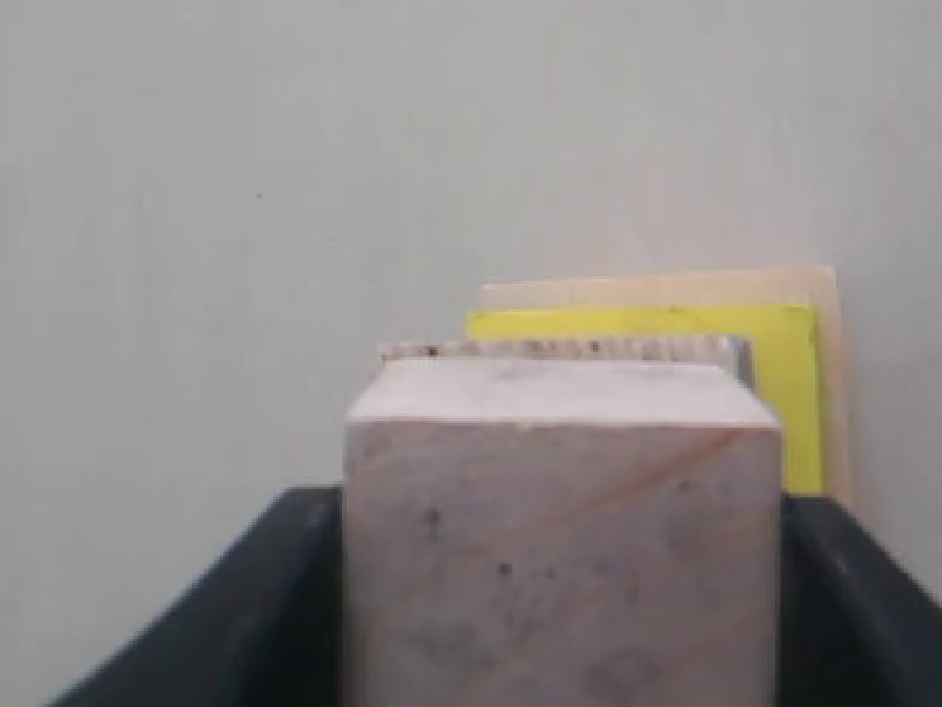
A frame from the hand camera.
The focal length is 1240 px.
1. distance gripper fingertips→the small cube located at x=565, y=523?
15 mm
